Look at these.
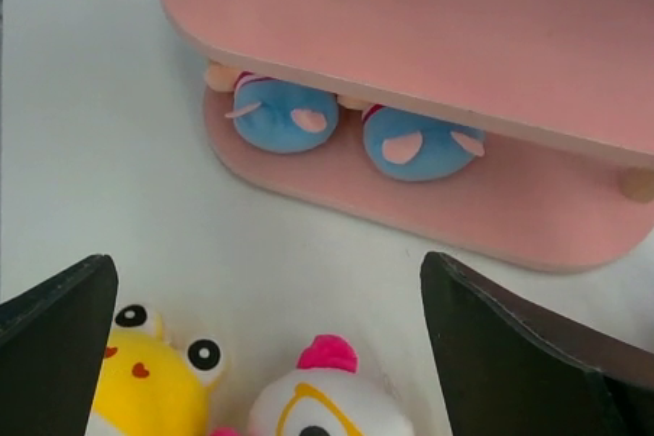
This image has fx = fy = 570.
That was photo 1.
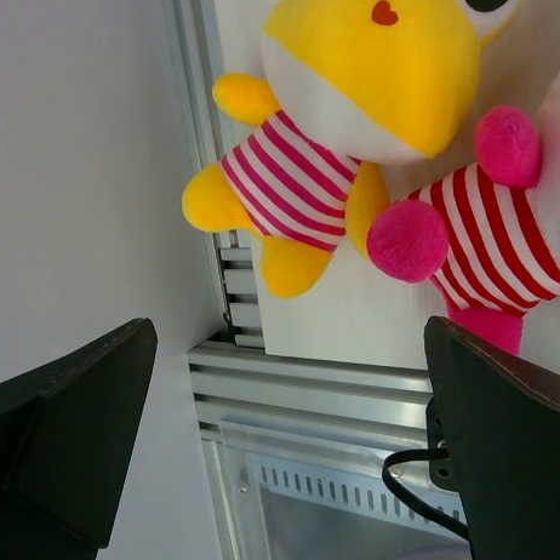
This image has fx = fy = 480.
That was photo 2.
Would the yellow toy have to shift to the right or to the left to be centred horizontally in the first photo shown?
Right
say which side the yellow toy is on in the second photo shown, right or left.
Right
